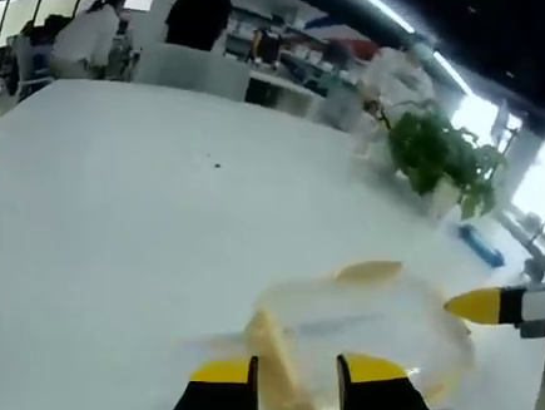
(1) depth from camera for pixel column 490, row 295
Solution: 138 mm
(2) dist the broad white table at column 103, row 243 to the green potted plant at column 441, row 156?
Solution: 680 mm
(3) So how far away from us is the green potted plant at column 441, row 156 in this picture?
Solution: 547 mm
